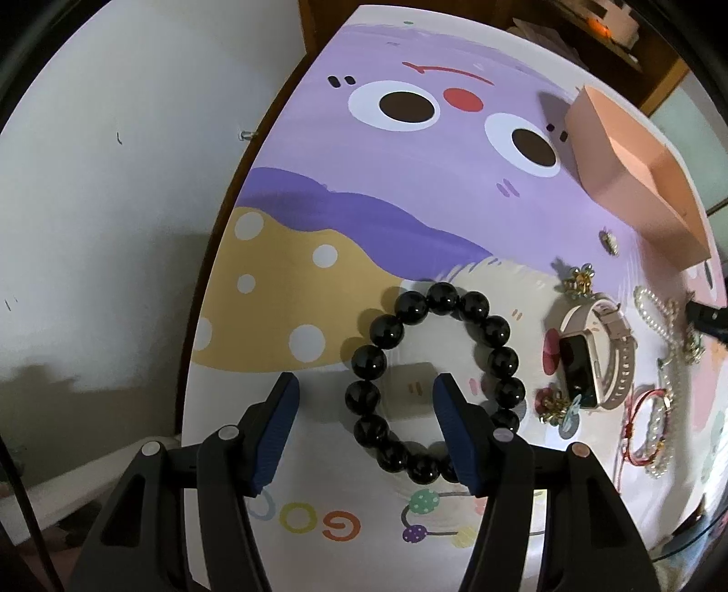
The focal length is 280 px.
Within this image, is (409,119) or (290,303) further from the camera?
(409,119)

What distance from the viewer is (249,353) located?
0.419 ft

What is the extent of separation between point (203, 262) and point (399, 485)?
0.871m

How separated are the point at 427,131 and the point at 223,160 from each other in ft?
2.762

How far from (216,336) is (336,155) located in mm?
123

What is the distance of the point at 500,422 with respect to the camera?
0.110 m

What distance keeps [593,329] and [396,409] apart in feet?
0.429

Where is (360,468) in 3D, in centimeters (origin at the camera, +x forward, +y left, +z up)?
(11.6, 0.1, -7.5)

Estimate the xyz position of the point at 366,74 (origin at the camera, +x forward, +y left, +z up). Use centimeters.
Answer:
(17.0, -0.4, 19.2)

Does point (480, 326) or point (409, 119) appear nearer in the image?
point (480, 326)

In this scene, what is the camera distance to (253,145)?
2.778 ft

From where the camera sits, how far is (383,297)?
0.133m

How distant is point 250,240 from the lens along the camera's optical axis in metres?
0.139

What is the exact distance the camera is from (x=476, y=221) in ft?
0.464

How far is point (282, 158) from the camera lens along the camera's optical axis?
0.151m

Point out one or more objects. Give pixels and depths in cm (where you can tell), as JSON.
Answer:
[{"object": "pink watch", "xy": [592, 360], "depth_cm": 10.1}, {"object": "pearl necklace", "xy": [660, 328]}, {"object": "black bead bracelet", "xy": [363, 398]}, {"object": "counter", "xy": [291, 137], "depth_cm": 15.5}, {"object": "red cord bracelet", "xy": [646, 410]}]

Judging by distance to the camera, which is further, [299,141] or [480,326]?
[299,141]

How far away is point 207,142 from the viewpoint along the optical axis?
24.35 inches
